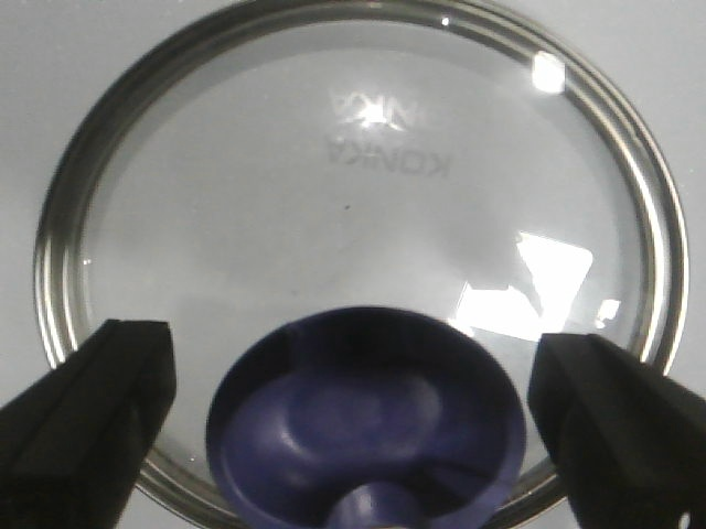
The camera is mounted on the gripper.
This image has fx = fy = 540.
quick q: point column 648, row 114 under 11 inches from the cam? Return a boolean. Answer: true
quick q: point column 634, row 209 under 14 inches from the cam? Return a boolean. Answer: true
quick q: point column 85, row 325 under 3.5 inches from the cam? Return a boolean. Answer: false
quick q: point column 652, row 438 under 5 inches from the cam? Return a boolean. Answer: true
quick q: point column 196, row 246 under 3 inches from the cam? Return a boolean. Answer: false
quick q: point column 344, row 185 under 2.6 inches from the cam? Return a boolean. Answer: false
